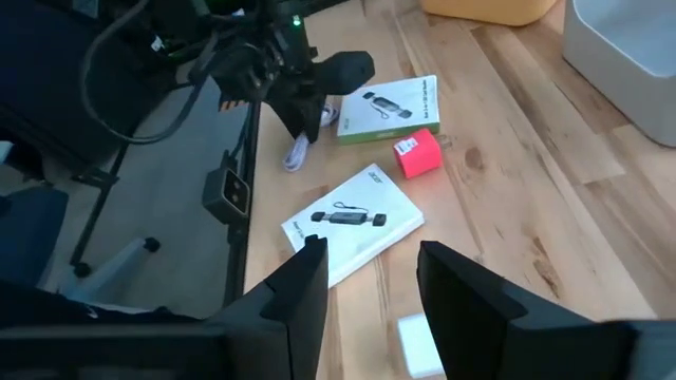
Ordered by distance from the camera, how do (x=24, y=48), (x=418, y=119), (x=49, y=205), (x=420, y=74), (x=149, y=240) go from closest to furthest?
(x=418, y=119)
(x=420, y=74)
(x=49, y=205)
(x=149, y=240)
(x=24, y=48)

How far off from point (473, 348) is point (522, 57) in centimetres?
42.7

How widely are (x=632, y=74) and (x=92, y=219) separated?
224.3cm

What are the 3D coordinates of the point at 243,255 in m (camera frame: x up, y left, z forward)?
(-0.067, 0.105, 0.358)

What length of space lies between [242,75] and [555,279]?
30.2 cm

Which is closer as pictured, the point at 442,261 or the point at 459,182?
the point at 442,261

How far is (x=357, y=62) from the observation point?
1.032 ft

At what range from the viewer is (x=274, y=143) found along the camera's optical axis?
1.484 ft

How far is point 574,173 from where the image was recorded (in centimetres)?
29.9

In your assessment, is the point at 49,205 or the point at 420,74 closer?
the point at 420,74

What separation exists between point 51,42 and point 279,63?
7.606 feet

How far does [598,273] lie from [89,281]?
182.3 cm

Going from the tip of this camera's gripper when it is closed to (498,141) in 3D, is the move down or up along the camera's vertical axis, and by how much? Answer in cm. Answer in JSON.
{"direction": "up", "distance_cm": 6.8}

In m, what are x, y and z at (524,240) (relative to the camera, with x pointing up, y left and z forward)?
(-0.040, -0.147, 0.279)

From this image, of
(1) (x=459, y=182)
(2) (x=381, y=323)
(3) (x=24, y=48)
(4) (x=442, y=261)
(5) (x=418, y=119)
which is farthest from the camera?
(3) (x=24, y=48)

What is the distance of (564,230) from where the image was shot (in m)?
0.273

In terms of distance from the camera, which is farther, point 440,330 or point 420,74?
point 420,74

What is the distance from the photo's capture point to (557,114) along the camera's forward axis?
1.118ft

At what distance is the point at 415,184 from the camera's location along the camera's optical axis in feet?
1.134

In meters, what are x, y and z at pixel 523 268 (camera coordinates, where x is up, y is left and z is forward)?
(-0.060, -0.140, 0.266)

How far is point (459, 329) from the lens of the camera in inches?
2.96

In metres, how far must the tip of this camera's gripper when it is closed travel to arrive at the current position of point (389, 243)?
0.202

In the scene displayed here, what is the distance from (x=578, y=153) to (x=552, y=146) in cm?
2.2

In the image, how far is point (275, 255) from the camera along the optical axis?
0.346 m

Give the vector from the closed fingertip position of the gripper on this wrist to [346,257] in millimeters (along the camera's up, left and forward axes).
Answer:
(-39, 8, 195)

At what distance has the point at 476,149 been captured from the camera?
0.347 meters

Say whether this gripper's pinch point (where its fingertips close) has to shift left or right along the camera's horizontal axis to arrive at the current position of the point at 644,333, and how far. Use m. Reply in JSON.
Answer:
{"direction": "right", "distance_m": 0.021}
